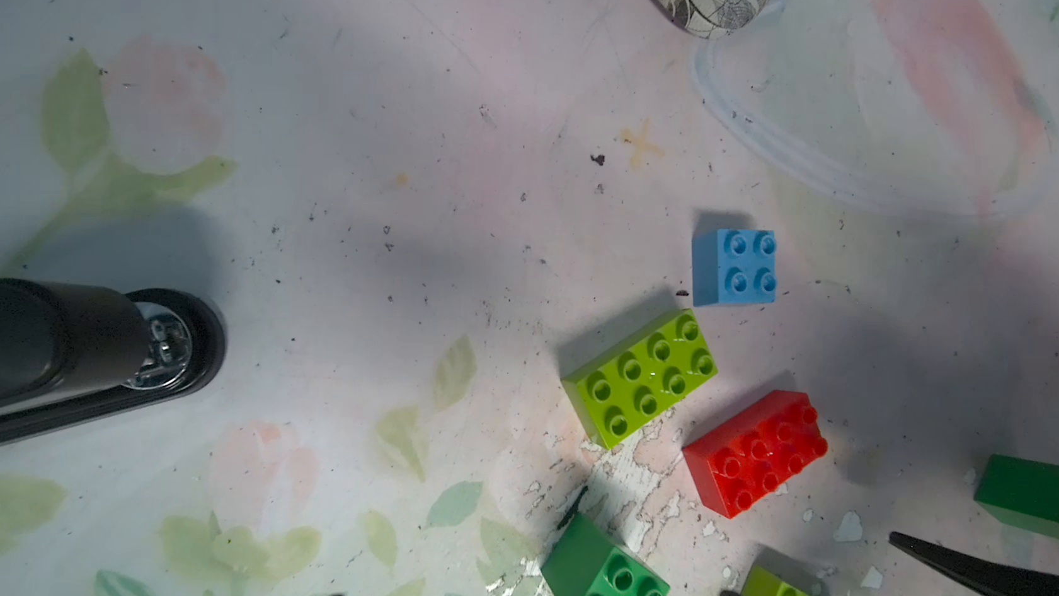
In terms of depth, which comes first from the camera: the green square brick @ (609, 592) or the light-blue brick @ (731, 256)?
Closer: the green square brick

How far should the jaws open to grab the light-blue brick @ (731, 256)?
That'd be about 3.7 centimeters.

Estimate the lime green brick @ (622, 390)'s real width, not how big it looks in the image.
Maybe 3.4 centimeters.

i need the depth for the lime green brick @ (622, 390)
Approximately 18.4 centimeters.

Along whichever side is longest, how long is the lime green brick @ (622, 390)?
Approximately 6.7 centimeters.

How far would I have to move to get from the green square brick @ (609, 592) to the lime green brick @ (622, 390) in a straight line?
Somewhere around 7.5 centimeters.

